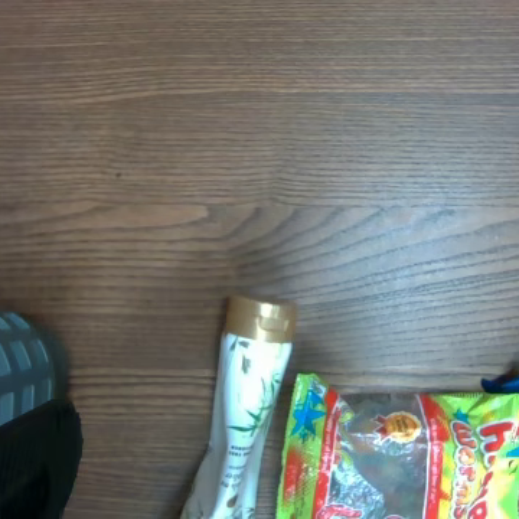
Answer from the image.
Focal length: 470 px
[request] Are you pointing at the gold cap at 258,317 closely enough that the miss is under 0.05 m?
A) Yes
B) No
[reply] B
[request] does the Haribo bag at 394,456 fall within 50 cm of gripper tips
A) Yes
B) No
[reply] A
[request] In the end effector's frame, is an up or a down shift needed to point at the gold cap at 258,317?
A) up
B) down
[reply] B
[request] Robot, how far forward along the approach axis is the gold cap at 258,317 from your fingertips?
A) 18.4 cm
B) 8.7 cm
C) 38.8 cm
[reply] A
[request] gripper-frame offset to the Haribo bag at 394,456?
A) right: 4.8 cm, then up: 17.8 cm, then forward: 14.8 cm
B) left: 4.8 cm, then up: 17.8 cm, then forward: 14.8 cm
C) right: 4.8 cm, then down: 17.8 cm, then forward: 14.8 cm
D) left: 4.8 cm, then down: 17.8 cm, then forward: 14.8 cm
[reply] C
